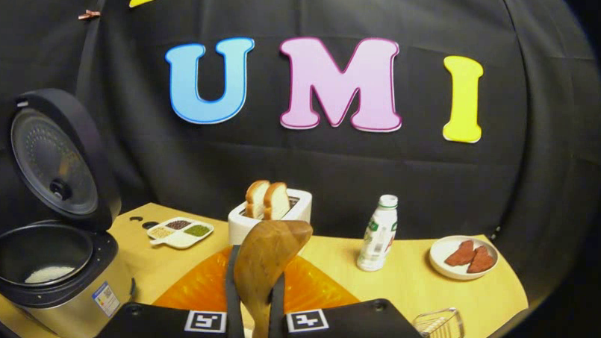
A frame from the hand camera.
Q: How far off is the table near <416, 284> from whoever took this picture (cm)? Reply in plain English.
A: Looks like 43.2 cm.
Q: Guess how far pixel <282, 67> is from the lens. Report lengths in cm. Reply in plain English.
A: It's roughly 63.8 cm from the lens.
Q: What's the depth of the wooden spoon near <263, 265> in this frame (cm)? Reply in plain English.
A: Looks like 9.9 cm.
